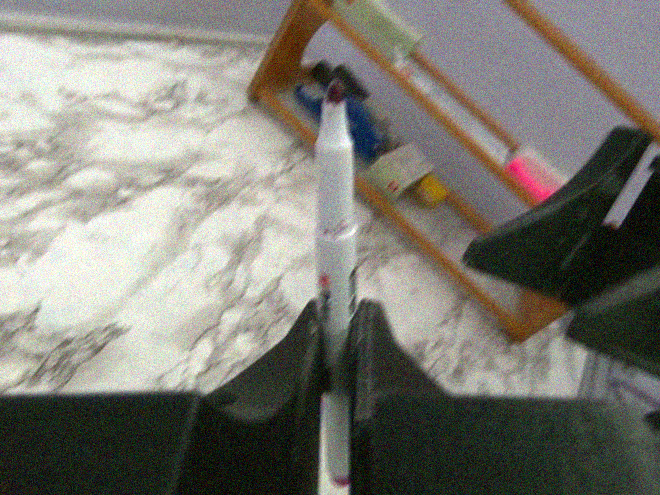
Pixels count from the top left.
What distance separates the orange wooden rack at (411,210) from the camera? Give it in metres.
0.665 m.

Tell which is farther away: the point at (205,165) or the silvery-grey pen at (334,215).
The point at (205,165).

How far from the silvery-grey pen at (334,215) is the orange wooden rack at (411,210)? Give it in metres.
0.574 m.

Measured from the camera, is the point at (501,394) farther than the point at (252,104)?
No.

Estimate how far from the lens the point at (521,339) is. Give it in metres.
0.585 m.

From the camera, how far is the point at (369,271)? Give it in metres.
0.535 m.

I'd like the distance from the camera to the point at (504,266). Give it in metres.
0.222 m.

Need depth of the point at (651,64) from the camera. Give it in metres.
0.587 m.

